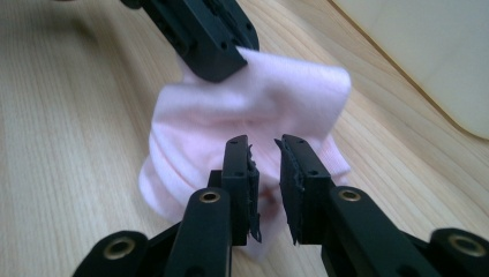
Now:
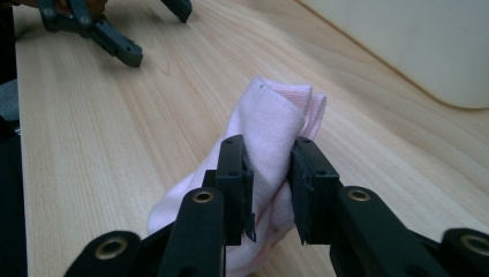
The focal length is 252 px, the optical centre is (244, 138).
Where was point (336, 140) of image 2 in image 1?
[357, 153]
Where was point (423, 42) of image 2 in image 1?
[463, 64]
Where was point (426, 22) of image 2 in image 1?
[474, 43]
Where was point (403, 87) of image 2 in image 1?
[423, 105]
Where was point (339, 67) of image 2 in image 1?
[361, 72]
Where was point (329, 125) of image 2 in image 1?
[350, 135]
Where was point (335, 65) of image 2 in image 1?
[356, 69]
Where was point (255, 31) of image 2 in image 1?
[271, 13]
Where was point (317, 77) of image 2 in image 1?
hidden
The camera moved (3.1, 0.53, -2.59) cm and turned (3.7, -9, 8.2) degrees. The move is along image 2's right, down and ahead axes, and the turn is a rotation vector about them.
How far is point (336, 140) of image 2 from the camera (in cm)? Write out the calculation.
In image 1: (357, 153)
Lens distortion: small
Corrected for the turn = (357, 153) rotated by (-3.7, 9, -8.2) degrees = (411, 151)
Disparity in x = 411 - 336 = 75 px
Pixels from centre = 411 - 244 = 167 px
Depth = (focal length × move right - pixels from centre × move ahead) / disparity = (252 × 3.1 - 167 × (-2.59)) / 75 = (781.2 - (-432.53)) / 75 = 1213.73 / 75 = 16.2 cm
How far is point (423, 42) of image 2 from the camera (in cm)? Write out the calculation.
In image 1: (463, 64)
Lens distortion: small
Corrected for the turn = (463, 64) rotated by (-3.7, 9, -8.2) degrees = (523, 33)
Disparity in x = 523 - 423 = 100 px
Pixels from centre = 523 - 244 = 279 px
Depth = (focal length × move right - pixels from centre × move ahead) / disparity = (252 × 3.1 - 279 × (-2.59)) / 100 = (781.2 - (-722.61)) / 100 = 1503.81 / 100 = 15.0 cm
